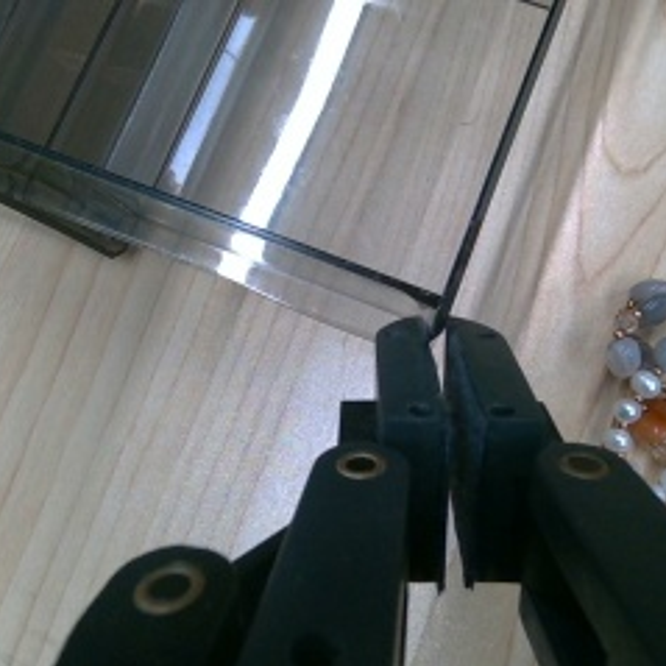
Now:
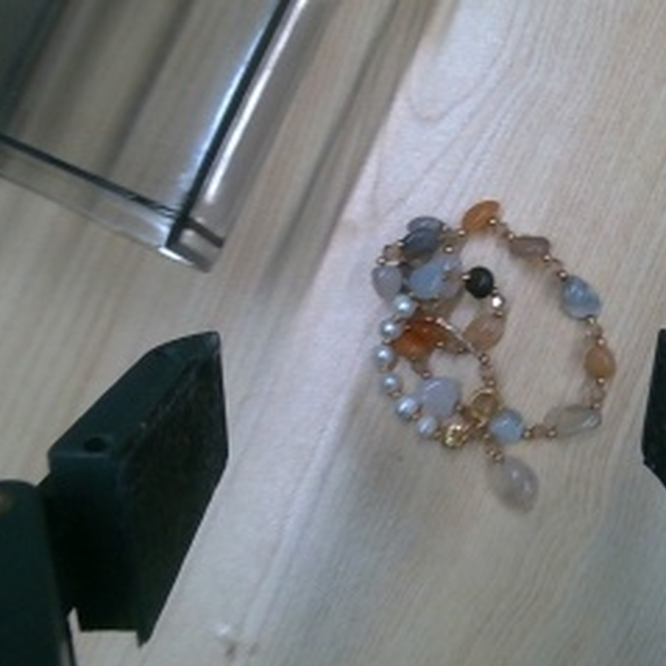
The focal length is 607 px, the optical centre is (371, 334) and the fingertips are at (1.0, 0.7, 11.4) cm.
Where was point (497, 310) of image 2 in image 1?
out of view
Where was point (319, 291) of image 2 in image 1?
[524, 367]
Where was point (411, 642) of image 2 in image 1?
out of view
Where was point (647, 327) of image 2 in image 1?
out of view
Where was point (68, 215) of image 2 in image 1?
[220, 295]
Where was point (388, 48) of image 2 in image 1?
[574, 98]
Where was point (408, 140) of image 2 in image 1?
[611, 195]
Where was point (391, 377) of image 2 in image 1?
[632, 465]
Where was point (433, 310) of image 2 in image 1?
out of view
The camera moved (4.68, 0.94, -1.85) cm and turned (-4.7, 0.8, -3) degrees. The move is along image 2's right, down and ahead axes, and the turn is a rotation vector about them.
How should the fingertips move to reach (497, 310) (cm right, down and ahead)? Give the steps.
Match in image 1: out of view, so can't triangulate
Depth by eye: about 14.7 cm
Right of the camera = (x - centre x) * depth / focal length = (497 - 371) * 14.7 / 607 = 3.1 cm
Down from the camera = (y - centre y) * depth / focal length = (310 - 334) * 14.7 / 607 = -0.6 cm
From the fingertips = (right, down, depth) - fingertips = (3.1, -0.6, 14.7) - (1.0, 0.7, 11.4) = (2.1, -1.3, 3.3) cm
Between the fingers? no
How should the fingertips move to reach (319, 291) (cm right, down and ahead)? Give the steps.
Match in image 1: (524, 367)
Lens distortion: small
With the camera's turn undone = (524, 367) rotated by (4.7, -0.8, 3) degrees = (514, 325)
Parallax in x = 514 - 319 = 195 px
Pixels from centre = 514 - 371 = 143 px
Depth = (focal length * move right - pixels from centre * move ahead) / parallax = (607 * 4.68 - 143 * (-1.85)) / 195 = (2840.76 - (-264.55)) / 195 = 3105.31 / 195 = 15.9 cm
Right of the camera = (x - centre x) * depth / focal length = (319 - 371) * 15.9 / 607 = -1.4 cm
Down from the camera = (y - centre y) * depth / focal length = (291 - 334) * 15.9 / 607 = -1.1 cm
From the fingertips = (right, down, depth) - fingertips = (-1.4, -1.1, 15.9) - (1.0, 0.7, 11.4) = (-2.4, -1.8, 4.5) cm
Between the fingers? no
